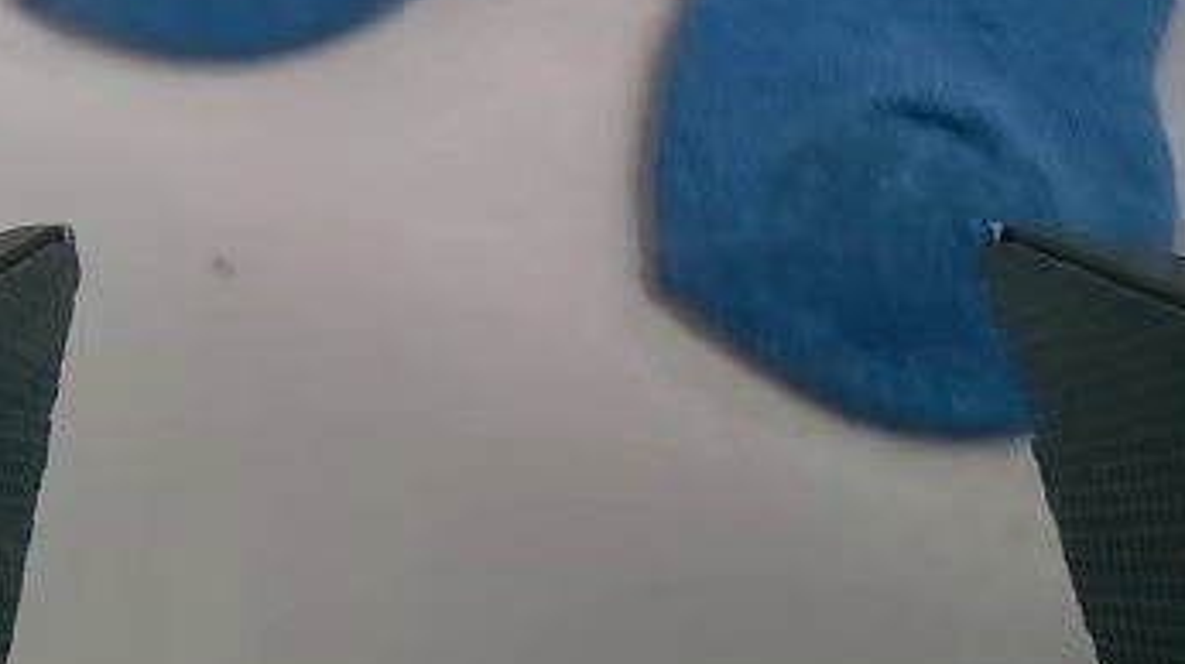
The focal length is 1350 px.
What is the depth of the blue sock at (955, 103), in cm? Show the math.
True size ≈ 7.3 cm
Edge pixels: (662, 93), (1155, 111)
Apparent size = √((1155 − 662)² + (111 − 93)²) = 493 px
Distance from the camera = focal length × true size ÷ apparent size = 1350 × 7.3 ÷ 493 = 20.0 cm
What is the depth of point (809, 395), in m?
0.158
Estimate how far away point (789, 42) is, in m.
0.201
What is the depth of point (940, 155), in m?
0.168
